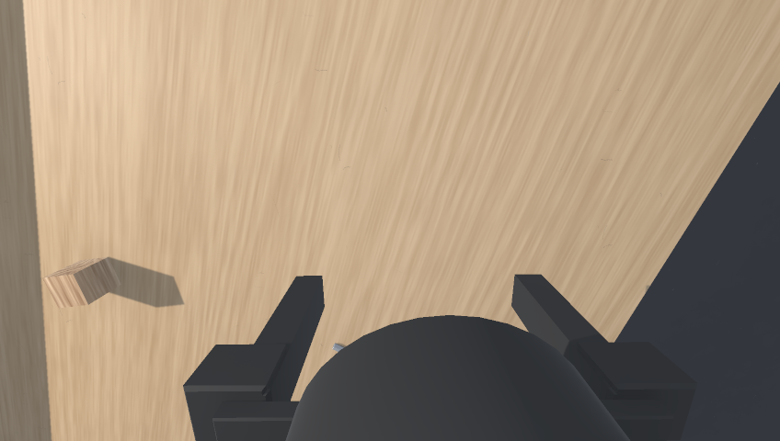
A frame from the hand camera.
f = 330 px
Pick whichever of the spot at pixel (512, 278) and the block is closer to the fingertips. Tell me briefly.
The closer one is the spot at pixel (512, 278).
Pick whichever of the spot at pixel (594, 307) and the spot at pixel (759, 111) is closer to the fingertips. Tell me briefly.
The closer one is the spot at pixel (594, 307).
